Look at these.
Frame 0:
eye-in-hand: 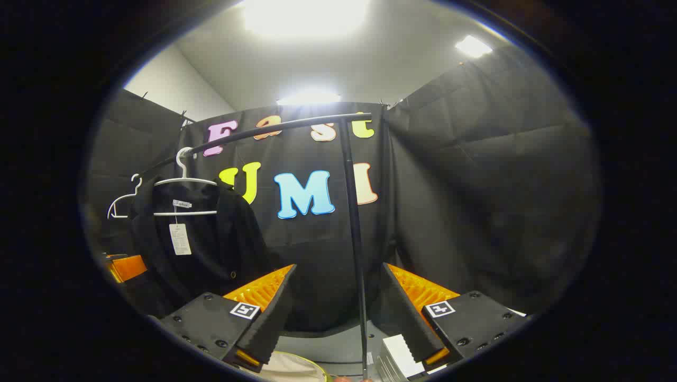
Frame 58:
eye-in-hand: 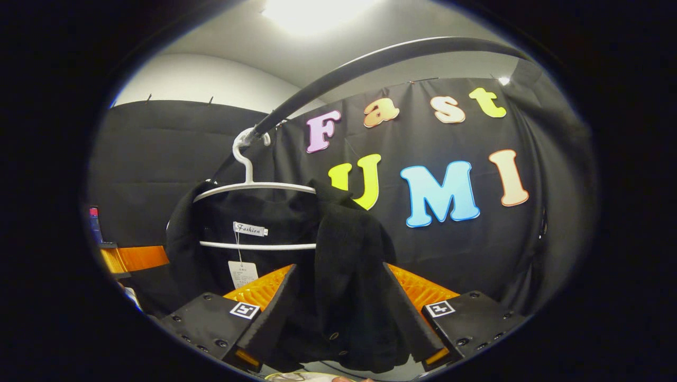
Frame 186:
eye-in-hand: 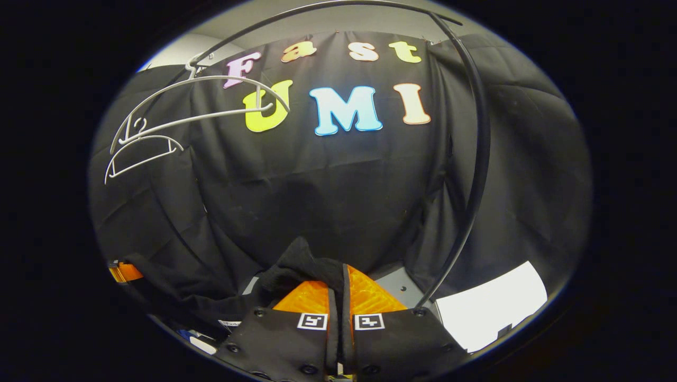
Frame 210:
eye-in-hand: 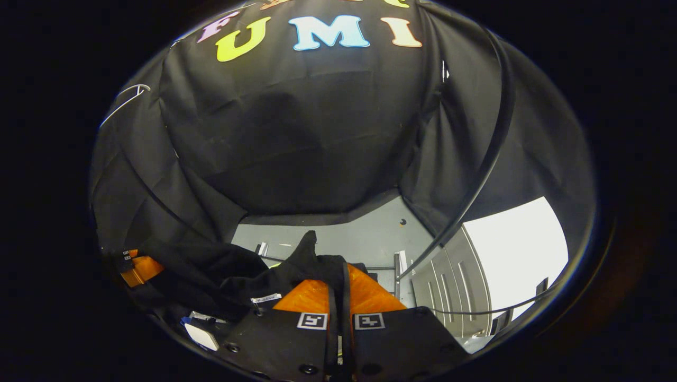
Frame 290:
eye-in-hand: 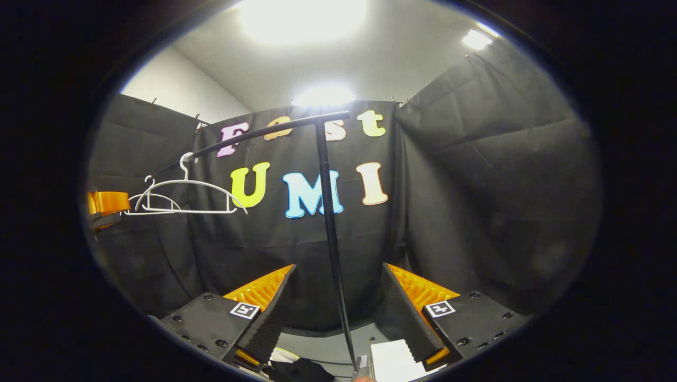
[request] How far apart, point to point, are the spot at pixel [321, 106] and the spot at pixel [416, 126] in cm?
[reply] 74.1 centimeters
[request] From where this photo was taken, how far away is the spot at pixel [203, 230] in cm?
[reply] 89.4 centimeters
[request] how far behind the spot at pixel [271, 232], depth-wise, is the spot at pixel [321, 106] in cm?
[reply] 17.8 centimeters
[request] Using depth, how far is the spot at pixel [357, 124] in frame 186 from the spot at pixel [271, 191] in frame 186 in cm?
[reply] 63.0 centimeters
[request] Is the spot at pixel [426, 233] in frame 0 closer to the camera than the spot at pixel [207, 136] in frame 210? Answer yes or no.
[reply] no
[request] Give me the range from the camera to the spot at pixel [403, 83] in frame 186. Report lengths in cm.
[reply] 74.7 centimeters
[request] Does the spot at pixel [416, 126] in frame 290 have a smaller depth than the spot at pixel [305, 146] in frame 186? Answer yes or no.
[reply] no
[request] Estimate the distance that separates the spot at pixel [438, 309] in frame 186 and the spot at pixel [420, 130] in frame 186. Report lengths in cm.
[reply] 100.3 centimeters
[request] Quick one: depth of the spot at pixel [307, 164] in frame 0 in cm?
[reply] 105.3 centimeters
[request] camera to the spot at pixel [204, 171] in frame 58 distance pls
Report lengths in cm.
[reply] 103.5 centimeters
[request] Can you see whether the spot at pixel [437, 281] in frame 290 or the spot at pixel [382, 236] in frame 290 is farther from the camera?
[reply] the spot at pixel [382, 236] in frame 290
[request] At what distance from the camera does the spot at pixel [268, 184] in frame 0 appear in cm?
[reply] 97.3 centimeters
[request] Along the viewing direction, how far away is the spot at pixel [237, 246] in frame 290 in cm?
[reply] 94.8 centimeters
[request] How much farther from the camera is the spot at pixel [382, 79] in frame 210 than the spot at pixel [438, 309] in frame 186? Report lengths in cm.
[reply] 26.2 centimeters
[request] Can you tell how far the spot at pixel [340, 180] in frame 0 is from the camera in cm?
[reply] 108.9 centimeters
